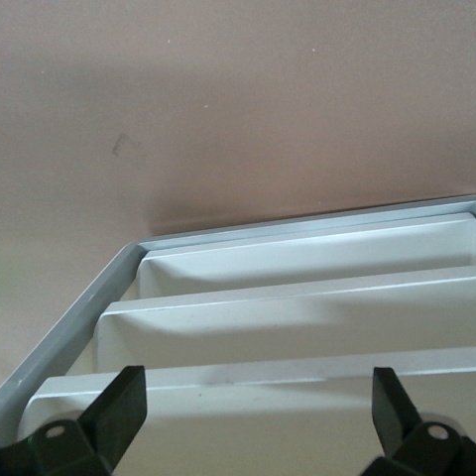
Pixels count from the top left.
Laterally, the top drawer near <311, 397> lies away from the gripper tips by 2.3 cm right.
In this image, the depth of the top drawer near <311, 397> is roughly 16.9 cm.
